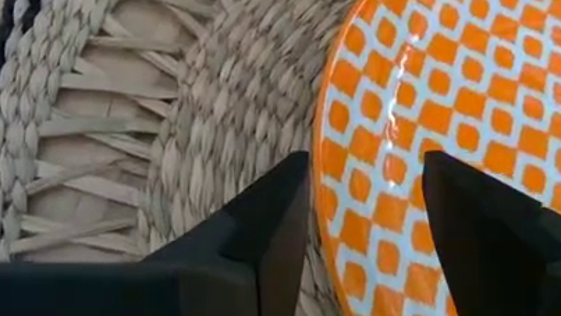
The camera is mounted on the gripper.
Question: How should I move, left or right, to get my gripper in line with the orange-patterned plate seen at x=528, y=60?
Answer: Right.

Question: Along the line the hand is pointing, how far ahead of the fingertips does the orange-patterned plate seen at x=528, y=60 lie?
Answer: 3in.

